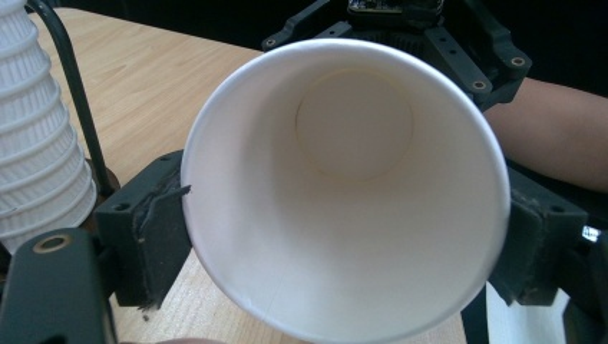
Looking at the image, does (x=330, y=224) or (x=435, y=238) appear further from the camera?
(x=330, y=224)

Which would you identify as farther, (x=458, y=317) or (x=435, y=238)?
(x=458, y=317)

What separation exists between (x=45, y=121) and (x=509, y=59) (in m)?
0.22

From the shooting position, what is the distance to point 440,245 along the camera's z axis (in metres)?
0.09

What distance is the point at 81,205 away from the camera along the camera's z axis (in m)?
0.19

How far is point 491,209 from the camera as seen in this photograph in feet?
0.24

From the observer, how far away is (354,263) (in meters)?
0.10

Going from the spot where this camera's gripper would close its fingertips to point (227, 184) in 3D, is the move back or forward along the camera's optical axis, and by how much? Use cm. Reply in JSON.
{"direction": "back", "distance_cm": 2.2}

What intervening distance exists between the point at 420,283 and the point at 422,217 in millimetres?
21

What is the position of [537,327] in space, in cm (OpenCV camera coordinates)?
(15.3, 10.2, 20.2)

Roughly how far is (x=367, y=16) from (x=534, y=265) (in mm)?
141

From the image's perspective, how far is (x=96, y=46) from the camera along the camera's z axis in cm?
42.0

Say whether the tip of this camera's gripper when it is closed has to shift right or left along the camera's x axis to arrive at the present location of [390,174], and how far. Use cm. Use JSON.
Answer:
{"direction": "right", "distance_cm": 2.6}

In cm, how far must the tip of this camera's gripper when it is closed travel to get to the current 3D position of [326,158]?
2.4

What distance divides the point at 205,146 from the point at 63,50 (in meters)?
0.13

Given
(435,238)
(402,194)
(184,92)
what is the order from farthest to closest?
(184,92), (402,194), (435,238)

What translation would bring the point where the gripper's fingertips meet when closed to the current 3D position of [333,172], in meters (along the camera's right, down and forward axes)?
(0.003, -0.007, 0.023)

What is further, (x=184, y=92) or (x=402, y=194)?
(x=184, y=92)

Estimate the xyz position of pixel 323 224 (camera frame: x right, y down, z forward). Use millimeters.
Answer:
(7, 19, 112)

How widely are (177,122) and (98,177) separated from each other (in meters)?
0.12

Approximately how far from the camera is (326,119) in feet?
0.41

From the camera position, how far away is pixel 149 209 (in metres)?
0.07

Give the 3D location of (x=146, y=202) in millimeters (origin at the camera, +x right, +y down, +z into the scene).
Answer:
(-36, 7, 70)

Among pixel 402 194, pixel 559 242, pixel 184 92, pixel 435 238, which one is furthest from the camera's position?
pixel 184 92

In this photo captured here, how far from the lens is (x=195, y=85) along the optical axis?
0.38 m

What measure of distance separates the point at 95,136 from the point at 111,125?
0.12m

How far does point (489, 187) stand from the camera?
72 millimetres
